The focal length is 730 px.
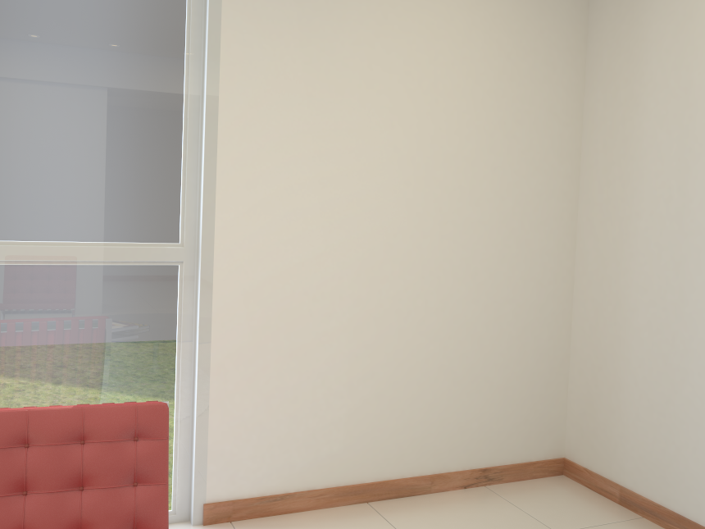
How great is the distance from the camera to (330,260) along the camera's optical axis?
137 inches

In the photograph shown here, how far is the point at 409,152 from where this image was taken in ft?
11.8

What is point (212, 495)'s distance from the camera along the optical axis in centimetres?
334

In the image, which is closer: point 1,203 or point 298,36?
point 1,203

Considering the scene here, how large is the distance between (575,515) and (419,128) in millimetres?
2055

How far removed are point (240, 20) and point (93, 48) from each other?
2.11 ft

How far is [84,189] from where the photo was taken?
9.97 feet

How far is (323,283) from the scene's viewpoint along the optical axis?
347 centimetres

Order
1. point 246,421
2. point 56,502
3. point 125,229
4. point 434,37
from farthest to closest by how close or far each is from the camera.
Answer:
point 434,37, point 246,421, point 125,229, point 56,502

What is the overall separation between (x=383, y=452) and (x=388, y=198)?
4.17ft

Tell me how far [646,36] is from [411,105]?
1.22 metres

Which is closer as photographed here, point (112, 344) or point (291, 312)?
point (112, 344)

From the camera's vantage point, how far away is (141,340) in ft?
10.5

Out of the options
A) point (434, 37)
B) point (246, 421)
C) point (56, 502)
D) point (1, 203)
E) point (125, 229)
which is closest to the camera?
point (56, 502)

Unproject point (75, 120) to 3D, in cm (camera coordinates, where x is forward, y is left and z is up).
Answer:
(300, 117, 61)

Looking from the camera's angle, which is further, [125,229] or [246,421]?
[246,421]

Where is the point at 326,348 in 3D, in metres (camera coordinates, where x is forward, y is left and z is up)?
(3.51, 0.12, -0.41)

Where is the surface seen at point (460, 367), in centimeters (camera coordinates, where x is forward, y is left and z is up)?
(384, -56, -54)

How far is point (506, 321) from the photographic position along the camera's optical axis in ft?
12.9

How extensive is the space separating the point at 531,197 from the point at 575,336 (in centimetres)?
83

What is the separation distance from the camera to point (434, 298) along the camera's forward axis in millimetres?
3735

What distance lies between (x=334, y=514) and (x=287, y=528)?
0.27 m

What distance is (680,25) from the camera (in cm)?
343
